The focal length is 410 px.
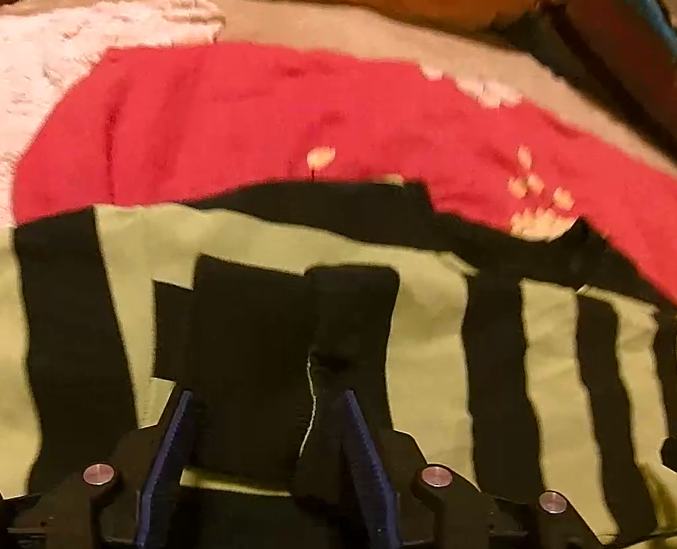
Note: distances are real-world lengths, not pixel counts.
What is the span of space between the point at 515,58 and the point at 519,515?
2.278ft

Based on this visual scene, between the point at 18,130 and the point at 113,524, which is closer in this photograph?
the point at 113,524

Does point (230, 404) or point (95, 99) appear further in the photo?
point (95, 99)

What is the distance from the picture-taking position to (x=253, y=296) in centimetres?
15.4

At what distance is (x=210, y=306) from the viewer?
0.152 meters

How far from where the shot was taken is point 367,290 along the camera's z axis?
0.550 ft

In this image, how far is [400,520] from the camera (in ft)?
0.217

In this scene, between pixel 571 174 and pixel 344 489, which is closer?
pixel 344 489

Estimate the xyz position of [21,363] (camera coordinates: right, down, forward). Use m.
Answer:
(-0.122, 0.034, 0.120)

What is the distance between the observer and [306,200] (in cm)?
20.7

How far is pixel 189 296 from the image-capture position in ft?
0.523

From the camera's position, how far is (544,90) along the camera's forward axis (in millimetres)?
499

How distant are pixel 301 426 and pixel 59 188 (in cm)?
16.1

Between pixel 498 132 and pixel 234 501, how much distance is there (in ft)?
1.084

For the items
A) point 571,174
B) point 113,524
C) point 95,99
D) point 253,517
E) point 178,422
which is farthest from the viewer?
point 571,174

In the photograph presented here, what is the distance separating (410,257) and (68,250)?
0.540 feet

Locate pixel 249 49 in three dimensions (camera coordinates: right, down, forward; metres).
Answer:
(-0.068, -0.195, 0.304)

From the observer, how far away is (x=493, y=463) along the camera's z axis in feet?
0.521

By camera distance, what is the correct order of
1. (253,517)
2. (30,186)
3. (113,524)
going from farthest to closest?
(30,186), (253,517), (113,524)

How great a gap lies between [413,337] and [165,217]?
0.124m

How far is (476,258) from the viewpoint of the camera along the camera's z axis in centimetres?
22.2

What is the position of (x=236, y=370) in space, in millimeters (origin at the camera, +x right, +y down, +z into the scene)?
(-37, 35, 143)

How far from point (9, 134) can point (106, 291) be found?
0.200m
